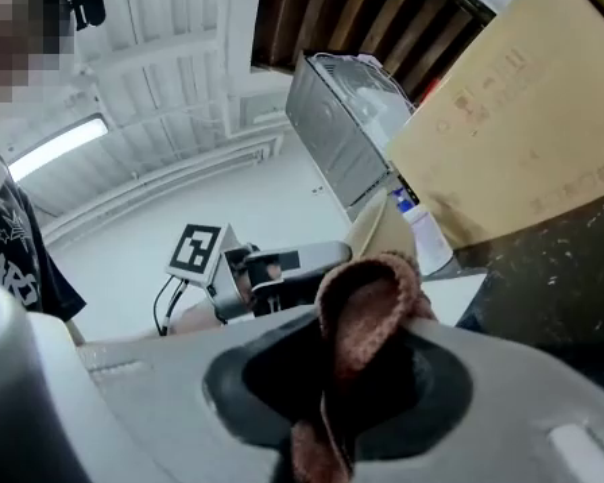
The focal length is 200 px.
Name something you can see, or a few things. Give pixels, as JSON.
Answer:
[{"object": "bowl", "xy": [380, 230]}, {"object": "cloth", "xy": [353, 313]}]

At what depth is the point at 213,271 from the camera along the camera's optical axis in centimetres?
19.0

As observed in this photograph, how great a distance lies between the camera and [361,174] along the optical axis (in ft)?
3.091

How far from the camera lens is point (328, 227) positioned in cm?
278.5

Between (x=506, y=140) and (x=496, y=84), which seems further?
(x=506, y=140)

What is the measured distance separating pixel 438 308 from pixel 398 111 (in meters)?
0.966

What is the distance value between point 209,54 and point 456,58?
2.336 m

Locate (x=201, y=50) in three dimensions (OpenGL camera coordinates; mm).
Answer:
(-862, 1421, -1126)

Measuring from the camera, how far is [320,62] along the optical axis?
33.09 inches

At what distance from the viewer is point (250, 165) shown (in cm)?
275.5

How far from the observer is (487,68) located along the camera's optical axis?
0.171 m

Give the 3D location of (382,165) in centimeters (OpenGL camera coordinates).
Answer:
(34.7, 32.9, -79.8)

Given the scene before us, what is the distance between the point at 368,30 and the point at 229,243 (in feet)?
6.803

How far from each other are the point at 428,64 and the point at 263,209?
2521mm

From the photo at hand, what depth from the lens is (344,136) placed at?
91.2cm

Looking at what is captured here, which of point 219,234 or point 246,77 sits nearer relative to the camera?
point 219,234

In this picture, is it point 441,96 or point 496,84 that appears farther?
point 441,96

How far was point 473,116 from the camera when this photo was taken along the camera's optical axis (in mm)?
241
